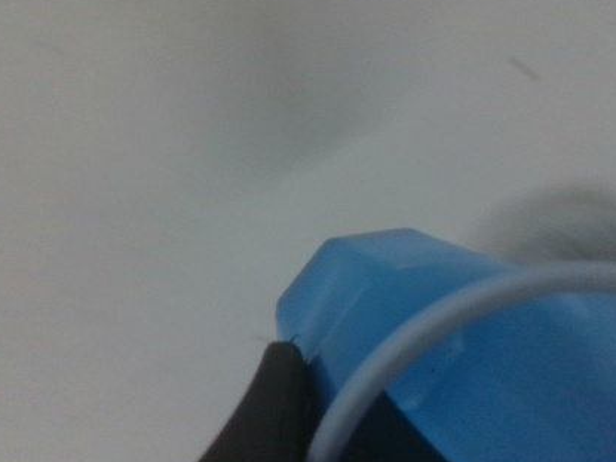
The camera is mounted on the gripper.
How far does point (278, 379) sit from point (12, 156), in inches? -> My estimate is 5.5 in.
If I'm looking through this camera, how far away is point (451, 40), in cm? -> That's 22.0 cm.
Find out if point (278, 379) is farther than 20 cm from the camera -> No
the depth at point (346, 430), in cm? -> I'd estimate 8.6 cm.
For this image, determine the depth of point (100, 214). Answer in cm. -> About 20.9 cm.
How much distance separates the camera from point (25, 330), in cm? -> Roughly 21.0 cm from the viewpoint.
